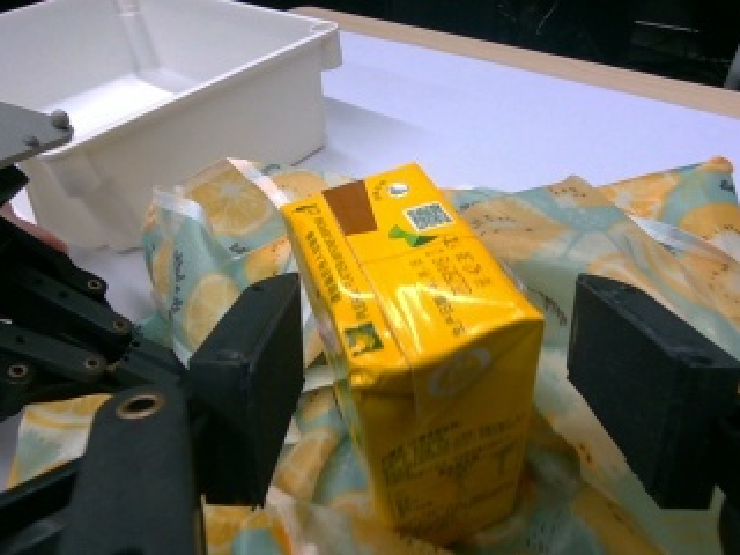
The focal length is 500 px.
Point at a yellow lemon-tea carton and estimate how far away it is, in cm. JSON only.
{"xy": [428, 317], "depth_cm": 10.1}
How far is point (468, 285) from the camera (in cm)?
10.6
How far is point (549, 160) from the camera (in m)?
0.333
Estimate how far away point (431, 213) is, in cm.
12.3
